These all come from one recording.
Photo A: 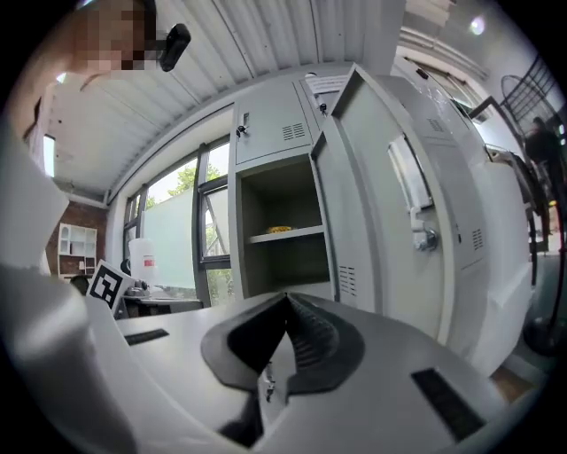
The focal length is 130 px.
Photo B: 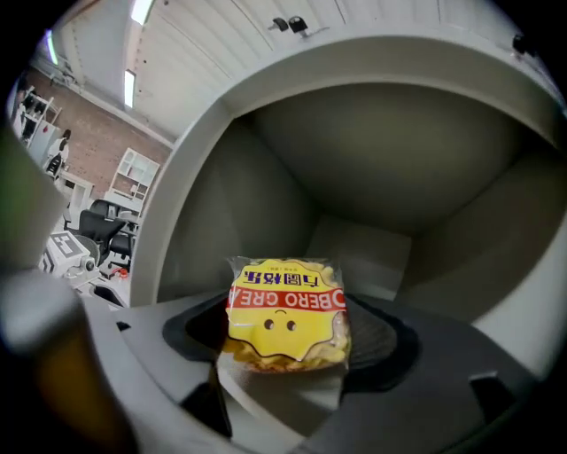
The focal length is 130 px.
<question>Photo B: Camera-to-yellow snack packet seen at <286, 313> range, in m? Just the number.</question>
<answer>0.067</answer>
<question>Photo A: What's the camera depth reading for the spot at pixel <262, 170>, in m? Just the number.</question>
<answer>0.414</answer>
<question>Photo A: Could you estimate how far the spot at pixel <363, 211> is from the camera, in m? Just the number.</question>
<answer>0.195</answer>
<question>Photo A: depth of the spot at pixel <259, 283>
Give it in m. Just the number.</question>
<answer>0.513</answer>
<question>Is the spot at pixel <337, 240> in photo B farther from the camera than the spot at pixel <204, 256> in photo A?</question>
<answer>No</answer>
